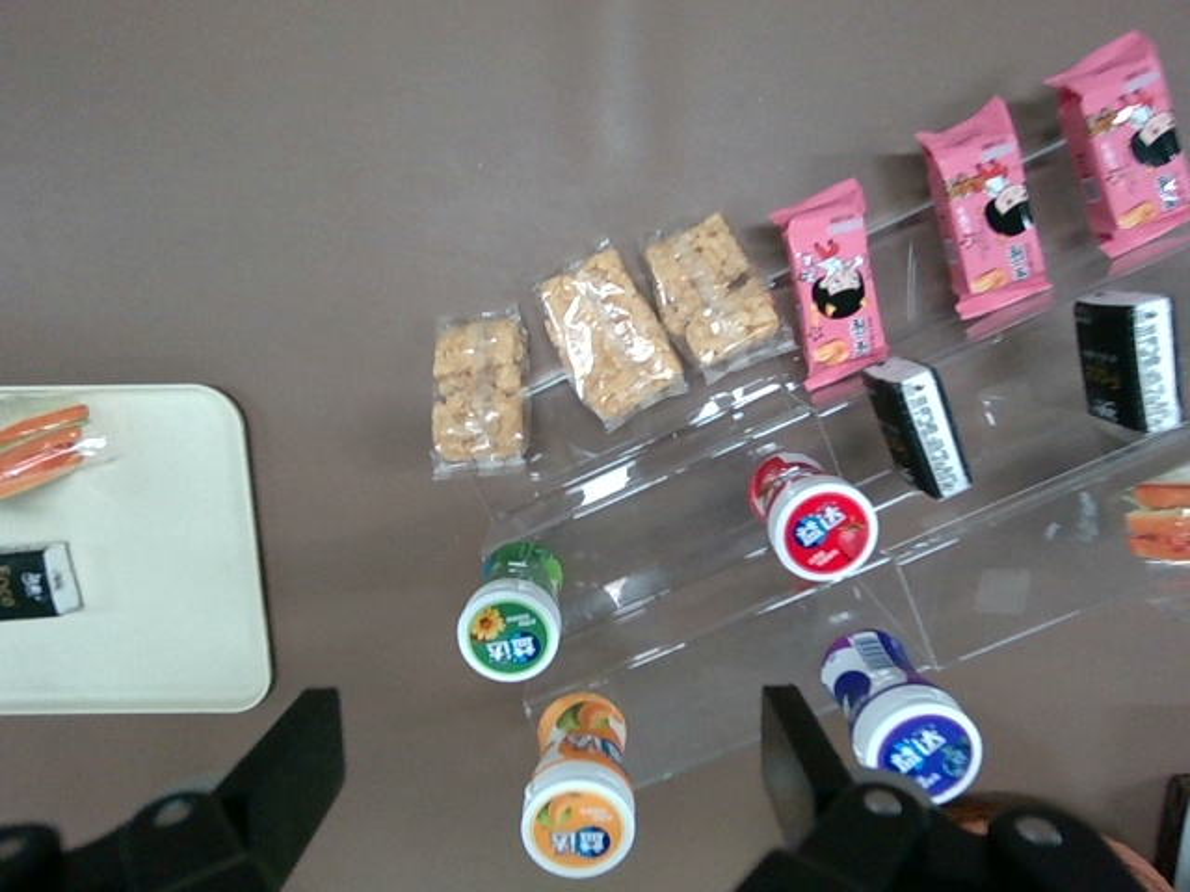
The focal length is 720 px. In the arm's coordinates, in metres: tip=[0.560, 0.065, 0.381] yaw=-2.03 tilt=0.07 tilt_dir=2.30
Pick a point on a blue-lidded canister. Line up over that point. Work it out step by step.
Blue-lidded canister: at (915, 731)
Spot straight below the gripper: (603, 429)
Offset right in the picture: about 0.149 m
Offset up in the picture: about -0.114 m
Picture right, in the arm's axes = (cos(yaw), sin(yaw)) = (cos(-2.03), sin(-2.03)) = (-0.443, -0.896)
Picture up, in the arm's axes = (-sin(yaw), cos(yaw)) = (0.896, -0.443)
Move = offset right * picture right + offset up * picture up = 0.149 * (-0.443, -0.896) + (-0.114) * (0.896, -0.443) = (-0.168, -0.083) m
Target = tip + move = (0.560, 0.065) + (-0.168, -0.083) = (0.392, -0.018) m
Length of the move = sqrt((-0.168)^2 + (-0.083)^2) = 0.187 m
Already lined up (within 0.02 m)? 0.187 >= 0.02, so no
